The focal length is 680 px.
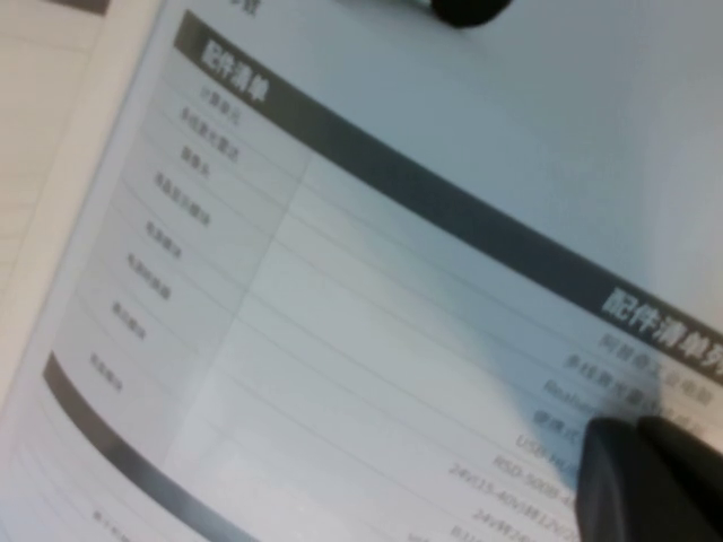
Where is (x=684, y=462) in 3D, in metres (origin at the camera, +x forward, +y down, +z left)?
(0.098, 0.025, -0.046)

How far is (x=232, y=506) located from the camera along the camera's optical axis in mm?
147

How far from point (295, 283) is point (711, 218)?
72mm

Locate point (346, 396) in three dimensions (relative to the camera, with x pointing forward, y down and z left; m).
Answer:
(0.132, 0.022, 0.003)

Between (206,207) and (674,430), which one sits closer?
(674,430)

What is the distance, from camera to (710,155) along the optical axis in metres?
0.106

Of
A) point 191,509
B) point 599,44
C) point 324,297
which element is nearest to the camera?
point 599,44

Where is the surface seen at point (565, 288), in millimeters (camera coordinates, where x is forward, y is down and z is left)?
(115, 1, -34)

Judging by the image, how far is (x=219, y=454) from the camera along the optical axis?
0.146 meters

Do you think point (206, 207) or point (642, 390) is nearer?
point (642, 390)

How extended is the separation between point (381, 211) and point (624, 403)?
5.3cm

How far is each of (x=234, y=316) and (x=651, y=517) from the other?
8.4 cm

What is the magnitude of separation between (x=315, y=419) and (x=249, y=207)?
1.72 inches

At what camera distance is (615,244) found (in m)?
0.111

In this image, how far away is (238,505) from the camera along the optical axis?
0.146 metres

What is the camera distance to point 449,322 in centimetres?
12.2

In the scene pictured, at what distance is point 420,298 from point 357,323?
0.044 feet

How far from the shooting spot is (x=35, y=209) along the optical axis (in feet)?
0.566

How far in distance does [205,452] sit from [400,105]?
83 mm

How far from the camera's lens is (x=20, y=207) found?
172mm

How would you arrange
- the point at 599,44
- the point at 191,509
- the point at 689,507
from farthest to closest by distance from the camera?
the point at 191,509, the point at 599,44, the point at 689,507

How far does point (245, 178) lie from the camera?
0.432 ft
